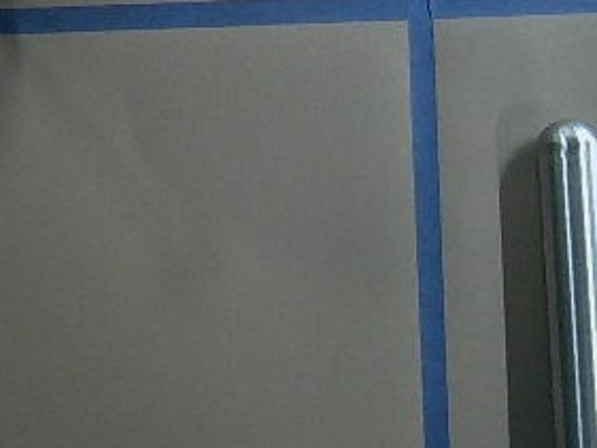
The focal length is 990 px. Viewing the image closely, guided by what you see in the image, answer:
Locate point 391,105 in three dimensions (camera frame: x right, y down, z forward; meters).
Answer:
(0.036, -0.046, 0.380)

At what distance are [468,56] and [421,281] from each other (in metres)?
0.089

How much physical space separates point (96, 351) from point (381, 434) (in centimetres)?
11.5

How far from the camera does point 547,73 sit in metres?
0.379

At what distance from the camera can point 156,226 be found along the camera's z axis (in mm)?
382

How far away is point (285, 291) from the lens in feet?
1.261

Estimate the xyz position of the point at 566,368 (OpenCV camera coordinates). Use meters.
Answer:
(0.101, 0.054, 0.372)

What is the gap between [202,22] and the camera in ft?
1.238

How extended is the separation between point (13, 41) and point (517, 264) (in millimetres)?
212

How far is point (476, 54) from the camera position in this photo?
1.242 feet

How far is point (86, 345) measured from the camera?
38.5 centimetres

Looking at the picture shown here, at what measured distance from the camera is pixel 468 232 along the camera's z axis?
1.258 feet

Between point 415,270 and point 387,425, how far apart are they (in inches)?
2.43

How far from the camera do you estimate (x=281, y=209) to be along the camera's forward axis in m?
0.382

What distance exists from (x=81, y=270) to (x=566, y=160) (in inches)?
7.44

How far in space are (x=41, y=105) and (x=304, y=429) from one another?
16.1cm

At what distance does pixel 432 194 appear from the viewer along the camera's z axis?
38.2 cm

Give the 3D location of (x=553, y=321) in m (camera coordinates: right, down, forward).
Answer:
(0.097, 0.037, 0.374)
